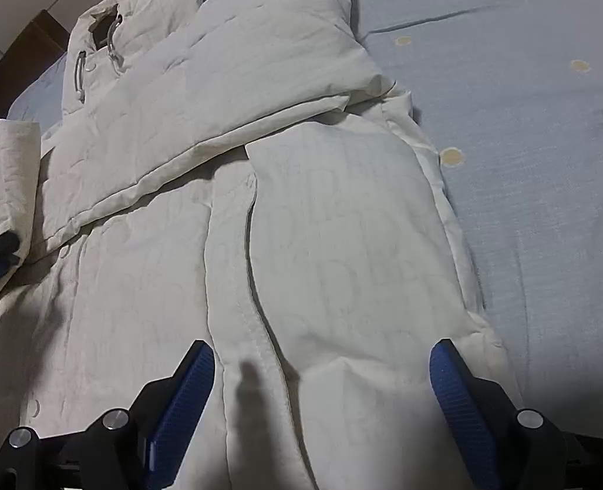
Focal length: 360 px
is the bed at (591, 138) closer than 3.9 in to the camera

no

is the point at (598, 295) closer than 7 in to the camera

yes

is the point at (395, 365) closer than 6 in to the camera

yes

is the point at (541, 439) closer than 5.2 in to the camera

yes

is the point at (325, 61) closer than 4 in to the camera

no

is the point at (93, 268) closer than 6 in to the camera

no

